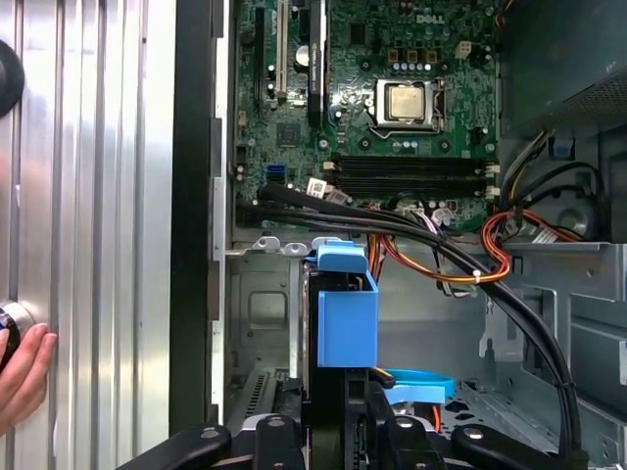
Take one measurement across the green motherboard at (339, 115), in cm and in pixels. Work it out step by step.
Real size ≈ 24.4 cm
Opposite edges: (237, 115), (497, 115)
Apparent size = 497 − 237 = 260 px
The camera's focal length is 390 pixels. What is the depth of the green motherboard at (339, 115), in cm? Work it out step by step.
Distance from the camera = focal length × real size / apparent size = 390 × 24.4 / 260 = 36.6 cm
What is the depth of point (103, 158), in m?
0.37
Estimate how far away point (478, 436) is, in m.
0.10
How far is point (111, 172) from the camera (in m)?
0.37
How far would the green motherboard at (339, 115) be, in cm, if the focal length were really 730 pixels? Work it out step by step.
Distance from the camera = focal length × real size / apparent size = 730 × 24.4 / 260 = 68.5 cm
